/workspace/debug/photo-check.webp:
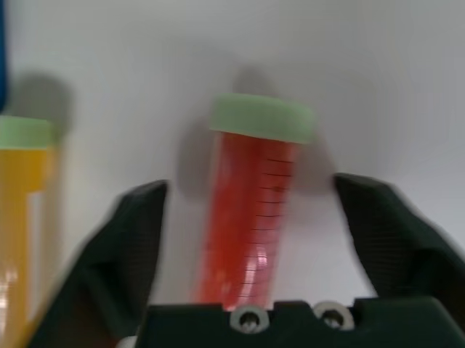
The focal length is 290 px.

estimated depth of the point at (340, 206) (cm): 9.9
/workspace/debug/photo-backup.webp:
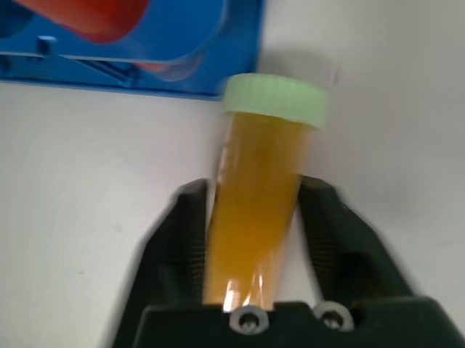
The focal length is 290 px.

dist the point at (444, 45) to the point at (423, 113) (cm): 2.4
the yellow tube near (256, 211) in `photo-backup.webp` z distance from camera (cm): 9.5
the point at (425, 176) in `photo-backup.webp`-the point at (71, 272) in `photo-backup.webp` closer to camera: point at (425, 176) in `photo-backup.webp`
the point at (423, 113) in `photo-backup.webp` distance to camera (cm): 10.2
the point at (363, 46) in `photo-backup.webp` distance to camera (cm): 10.4
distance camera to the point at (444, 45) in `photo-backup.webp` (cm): 9.9
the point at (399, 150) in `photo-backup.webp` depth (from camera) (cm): 10.4
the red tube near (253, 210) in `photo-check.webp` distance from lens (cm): 9.8
